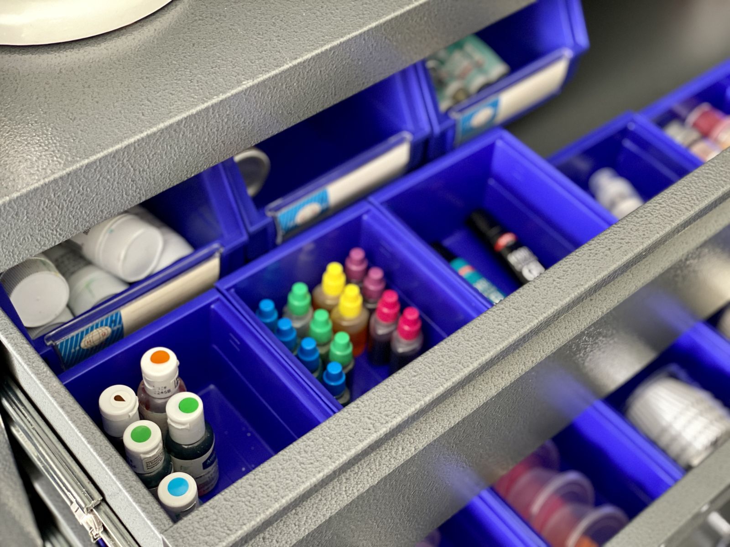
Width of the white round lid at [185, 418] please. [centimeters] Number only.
2.2
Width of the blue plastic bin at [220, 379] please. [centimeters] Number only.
12.3
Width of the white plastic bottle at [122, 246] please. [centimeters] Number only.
4.2
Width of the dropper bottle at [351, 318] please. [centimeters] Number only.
2.6
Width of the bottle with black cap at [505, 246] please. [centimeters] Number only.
2.0
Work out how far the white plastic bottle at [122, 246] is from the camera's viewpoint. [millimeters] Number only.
809
